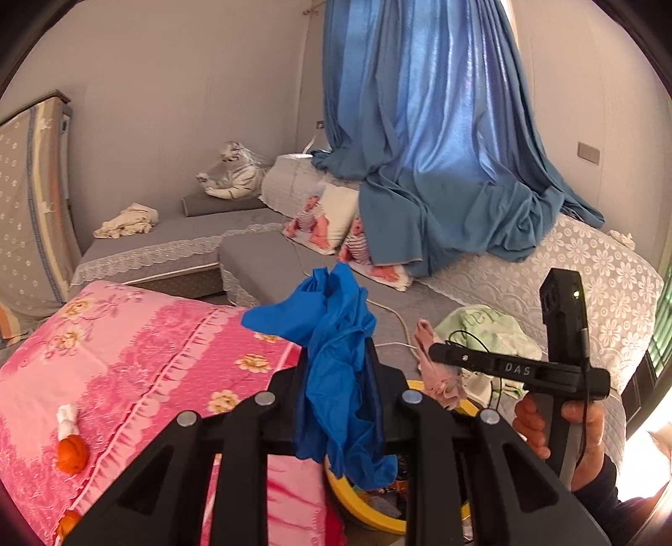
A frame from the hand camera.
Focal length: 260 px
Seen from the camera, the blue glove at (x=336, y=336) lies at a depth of 9.8 cm.
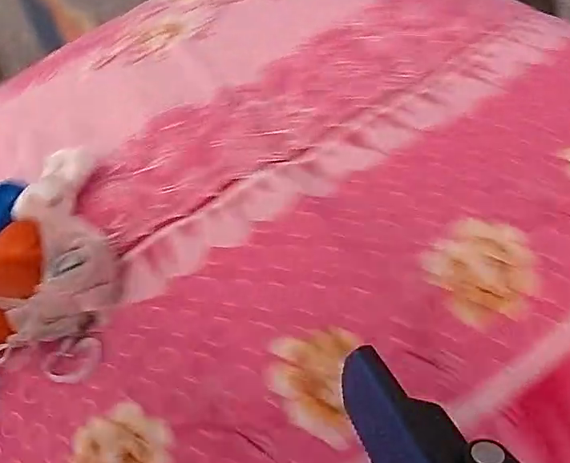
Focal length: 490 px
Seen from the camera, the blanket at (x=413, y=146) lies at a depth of 26.9 cm.
